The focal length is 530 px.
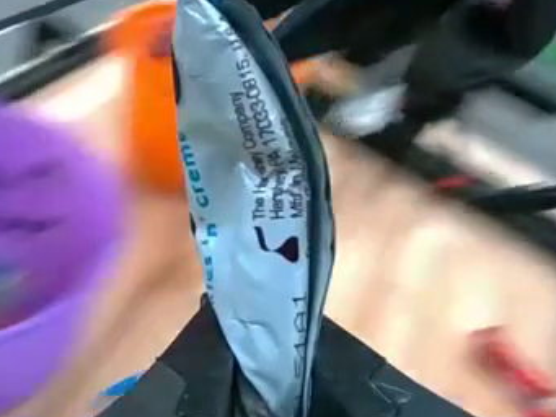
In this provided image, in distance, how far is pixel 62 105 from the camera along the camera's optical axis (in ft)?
1.78

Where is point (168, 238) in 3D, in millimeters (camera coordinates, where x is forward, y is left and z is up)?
(474, 101, -28)

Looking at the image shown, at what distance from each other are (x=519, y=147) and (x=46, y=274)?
730 millimetres

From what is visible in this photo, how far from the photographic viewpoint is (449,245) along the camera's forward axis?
63.0 centimetres

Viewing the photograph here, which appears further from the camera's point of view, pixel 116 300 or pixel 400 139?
pixel 400 139

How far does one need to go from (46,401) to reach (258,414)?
31.6cm

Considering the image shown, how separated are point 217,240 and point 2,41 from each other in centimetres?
224.5

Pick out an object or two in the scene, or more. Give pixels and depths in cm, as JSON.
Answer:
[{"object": "blue-and-white candy", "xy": [250, 206], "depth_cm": 8.1}]

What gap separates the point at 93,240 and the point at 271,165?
277 millimetres

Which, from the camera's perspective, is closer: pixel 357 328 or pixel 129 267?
pixel 129 267

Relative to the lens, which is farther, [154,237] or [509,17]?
[154,237]

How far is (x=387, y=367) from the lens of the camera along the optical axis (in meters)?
0.07

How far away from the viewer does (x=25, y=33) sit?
6.665 feet

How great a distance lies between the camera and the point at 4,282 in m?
0.37

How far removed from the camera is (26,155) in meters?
0.34

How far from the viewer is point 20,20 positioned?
2.08 m

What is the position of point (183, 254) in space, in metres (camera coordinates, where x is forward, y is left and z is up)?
(0.469, 0.086, -0.042)

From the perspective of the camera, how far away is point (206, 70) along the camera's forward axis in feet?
0.27
